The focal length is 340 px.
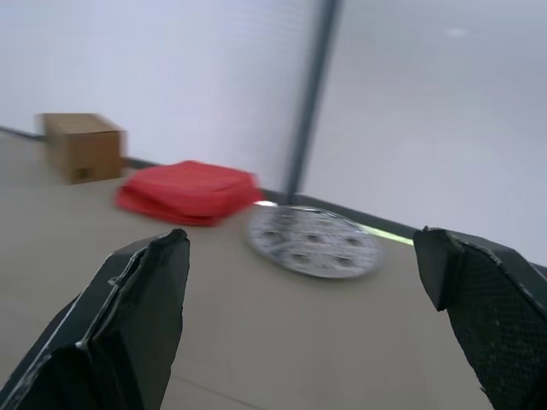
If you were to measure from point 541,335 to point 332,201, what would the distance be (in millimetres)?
774

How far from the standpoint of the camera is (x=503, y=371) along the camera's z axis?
0.067 meters

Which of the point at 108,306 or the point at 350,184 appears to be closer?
the point at 108,306

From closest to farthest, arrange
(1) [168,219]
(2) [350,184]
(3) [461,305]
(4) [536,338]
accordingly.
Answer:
(4) [536,338], (3) [461,305], (1) [168,219], (2) [350,184]

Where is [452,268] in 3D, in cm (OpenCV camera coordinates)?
(4.3, 1.6, 8.0)

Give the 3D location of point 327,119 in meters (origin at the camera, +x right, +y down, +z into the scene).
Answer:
(0.126, -0.194, 0.772)

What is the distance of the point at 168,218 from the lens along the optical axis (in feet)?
1.735

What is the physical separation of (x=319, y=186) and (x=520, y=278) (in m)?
0.762

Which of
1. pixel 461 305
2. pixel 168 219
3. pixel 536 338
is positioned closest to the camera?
pixel 536 338

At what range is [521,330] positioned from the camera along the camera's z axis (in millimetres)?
61

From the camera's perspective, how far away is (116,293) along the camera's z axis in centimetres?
6.4

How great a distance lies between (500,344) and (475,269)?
1.6 centimetres

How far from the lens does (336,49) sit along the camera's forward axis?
0.721 m

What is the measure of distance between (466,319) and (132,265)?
7.8 cm

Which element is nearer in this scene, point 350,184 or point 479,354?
point 479,354

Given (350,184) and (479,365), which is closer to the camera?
(479,365)

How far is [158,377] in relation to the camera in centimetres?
7.3

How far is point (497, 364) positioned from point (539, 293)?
1.9 cm

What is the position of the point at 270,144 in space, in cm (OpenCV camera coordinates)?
(-0.6, -14.3, 82.4)

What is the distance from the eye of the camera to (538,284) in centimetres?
6.3

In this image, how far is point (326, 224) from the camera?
607mm

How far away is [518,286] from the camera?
0.063m

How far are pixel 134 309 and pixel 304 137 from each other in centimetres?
75.5
